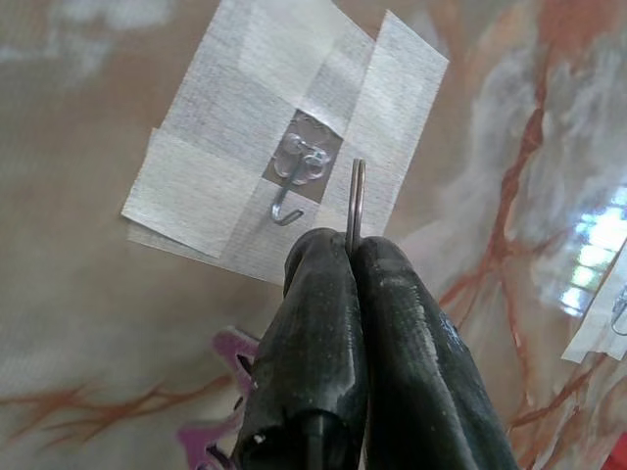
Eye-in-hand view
Compute the depth of the taped hook located at (277,210) in camera coordinates. (Unit: m) A rough figure will do. Use a full sentence.

Looking through the camera, the taped hook located at (277,210) is about 0.13 m away.

distance the taped hook located at (277,210) and point (308,101)
(Unit: m) A rough figure will do. Use a full sentence.

The distance from the taped hook located at (277,210) to point (308,101) is 0.04 m.

Measure the straight-line distance from point (157,349) to point (263,250). (Unit: m) A rough figure will do. Use a full sentence.

The distance from point (157,349) to point (263,250) is 0.05 m.

For this image, determine the depth of point (224,43). (Unit: m) A rough figure will do. Use a full sentence.

The distance from the camera to point (224,43) is 0.11 m.

What depth does the camera see point (157,349) at? (Unit: m) A rough figure will do. Use a full sentence.

The distance between the lens and point (157,349) is 0.13 m.

What's the distance to point (262,77) from the camera position? (Unit: m) A rough figure will do. Use a full sentence.

Point (262,77) sits 0.12 m from the camera.

What distance separates point (308,101) from the camera? (Unit: m) A rough figure will do. Use a full sentence.

Point (308,101) is at a depth of 0.13 m.

